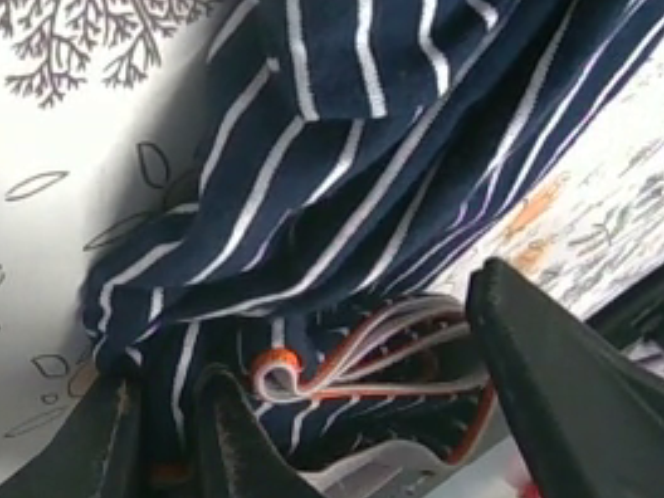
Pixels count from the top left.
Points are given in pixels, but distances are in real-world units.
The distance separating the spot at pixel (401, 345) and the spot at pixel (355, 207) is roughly 2 inches.
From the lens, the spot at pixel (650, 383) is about 6 inches away.
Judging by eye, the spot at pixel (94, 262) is 5 inches from the camera.
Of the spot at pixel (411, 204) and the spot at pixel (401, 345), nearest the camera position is the spot at pixel (411, 204).
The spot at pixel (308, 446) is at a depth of 6 inches.
